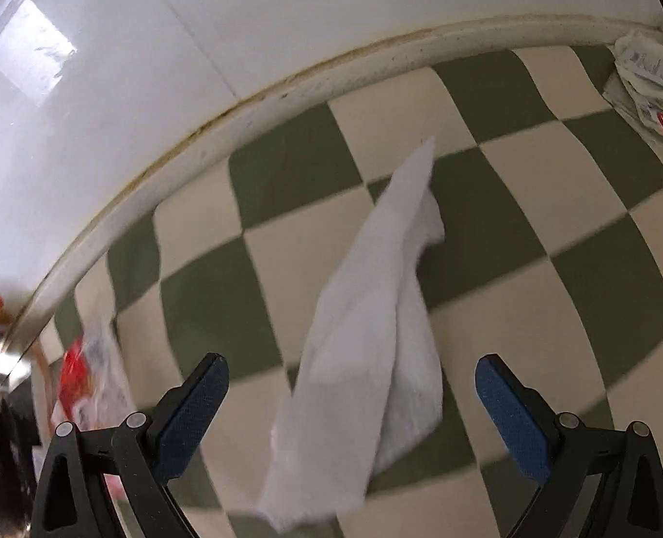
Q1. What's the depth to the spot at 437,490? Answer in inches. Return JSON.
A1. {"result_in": 6.5}

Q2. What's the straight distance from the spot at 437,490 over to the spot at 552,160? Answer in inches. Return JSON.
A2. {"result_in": 11.6}

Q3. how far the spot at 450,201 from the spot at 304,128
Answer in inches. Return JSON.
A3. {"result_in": 6.7}

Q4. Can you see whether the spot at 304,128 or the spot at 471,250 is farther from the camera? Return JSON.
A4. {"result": "spot at 304,128"}

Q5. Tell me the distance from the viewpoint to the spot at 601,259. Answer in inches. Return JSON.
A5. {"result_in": 6.4}

